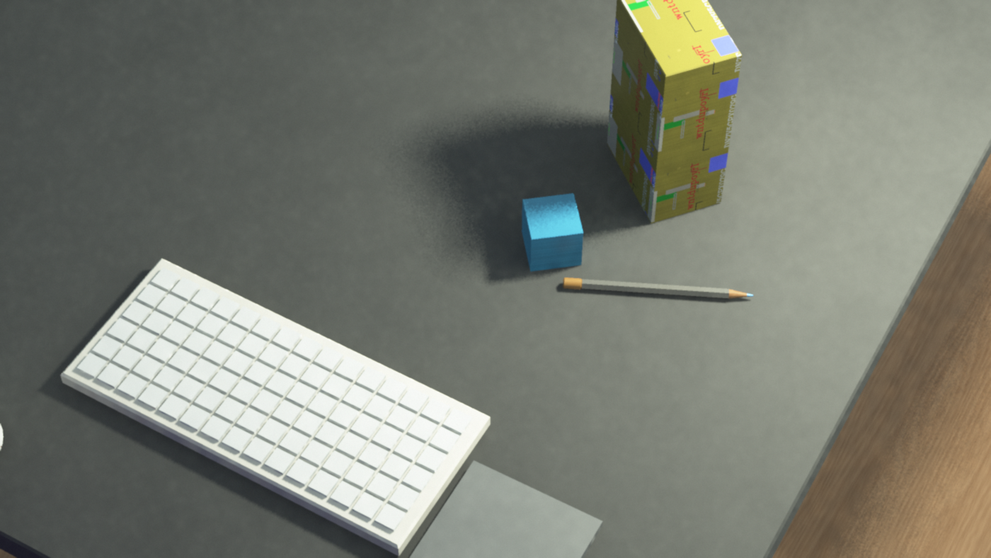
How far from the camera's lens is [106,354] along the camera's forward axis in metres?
1.498

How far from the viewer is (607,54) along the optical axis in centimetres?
171.4

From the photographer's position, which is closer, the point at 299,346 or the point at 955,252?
the point at 299,346

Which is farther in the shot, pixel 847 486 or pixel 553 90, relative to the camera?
pixel 847 486

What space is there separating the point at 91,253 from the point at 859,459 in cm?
104.8

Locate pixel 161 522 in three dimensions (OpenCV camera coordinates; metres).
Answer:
(-0.242, 0.176, 1.428)

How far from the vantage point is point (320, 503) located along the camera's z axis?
4.665 feet

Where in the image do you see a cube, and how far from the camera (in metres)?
[552, 232], 1.540 metres

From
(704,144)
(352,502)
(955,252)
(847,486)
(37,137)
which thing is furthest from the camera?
(955,252)

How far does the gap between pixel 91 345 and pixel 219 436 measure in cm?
13.5

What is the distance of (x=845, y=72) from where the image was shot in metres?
1.701

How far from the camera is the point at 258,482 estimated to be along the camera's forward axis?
4.738 feet

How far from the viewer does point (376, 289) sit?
1557 millimetres

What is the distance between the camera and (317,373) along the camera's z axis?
4.880 feet

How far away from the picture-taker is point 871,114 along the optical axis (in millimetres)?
1671

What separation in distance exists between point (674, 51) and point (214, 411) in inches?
17.22

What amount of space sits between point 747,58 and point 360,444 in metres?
0.518

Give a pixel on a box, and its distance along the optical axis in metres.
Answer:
(672, 103), 1.488 metres

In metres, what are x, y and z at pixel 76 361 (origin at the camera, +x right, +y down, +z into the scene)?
(-0.319, 0.063, 1.498)
